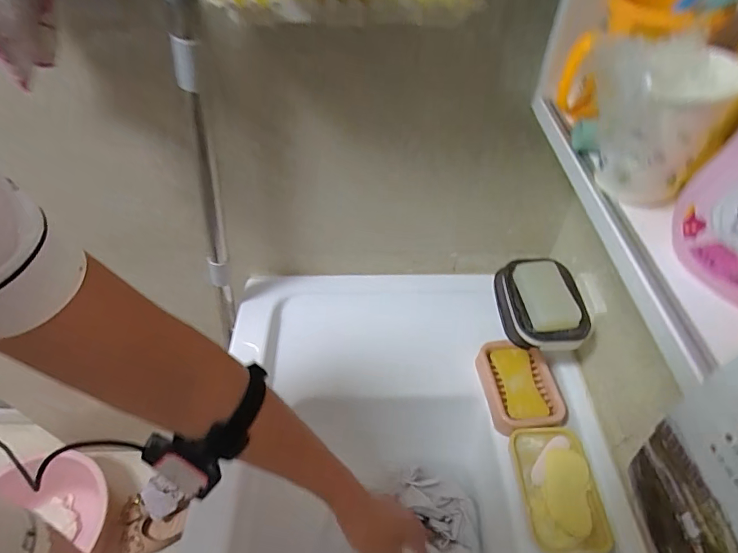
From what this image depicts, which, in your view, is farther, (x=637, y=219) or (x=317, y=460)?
(x=317, y=460)

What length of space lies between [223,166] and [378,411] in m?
0.392

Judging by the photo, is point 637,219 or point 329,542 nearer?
point 637,219

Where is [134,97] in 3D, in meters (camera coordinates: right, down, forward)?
(-0.264, -0.202, 0.477)

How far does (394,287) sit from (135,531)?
99.6 cm

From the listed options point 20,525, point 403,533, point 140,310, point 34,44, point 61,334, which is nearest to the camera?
point 61,334

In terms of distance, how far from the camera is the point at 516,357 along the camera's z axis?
58.8 centimetres

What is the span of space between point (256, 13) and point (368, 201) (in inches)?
10.26

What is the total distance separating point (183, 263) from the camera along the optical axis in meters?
0.623

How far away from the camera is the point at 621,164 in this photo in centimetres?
28.6

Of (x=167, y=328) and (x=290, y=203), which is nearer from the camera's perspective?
(x=167, y=328)

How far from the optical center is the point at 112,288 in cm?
29.6

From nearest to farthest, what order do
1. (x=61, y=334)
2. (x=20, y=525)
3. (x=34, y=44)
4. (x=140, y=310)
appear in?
(x=61, y=334) → (x=140, y=310) → (x=34, y=44) → (x=20, y=525)

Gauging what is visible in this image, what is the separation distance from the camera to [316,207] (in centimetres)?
59.1

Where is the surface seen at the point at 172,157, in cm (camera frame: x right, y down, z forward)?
(-24.5, -14.7, 52.8)

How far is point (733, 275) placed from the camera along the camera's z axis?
0.764ft

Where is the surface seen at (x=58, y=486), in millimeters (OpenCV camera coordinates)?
(-815, 552, 1113)

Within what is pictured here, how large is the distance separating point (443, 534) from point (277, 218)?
1.570ft

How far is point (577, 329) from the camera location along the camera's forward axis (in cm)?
50.8

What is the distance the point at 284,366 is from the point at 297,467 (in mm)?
247

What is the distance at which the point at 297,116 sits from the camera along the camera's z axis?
501 millimetres

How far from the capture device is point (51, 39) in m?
0.391

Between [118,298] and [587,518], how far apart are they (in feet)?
1.642
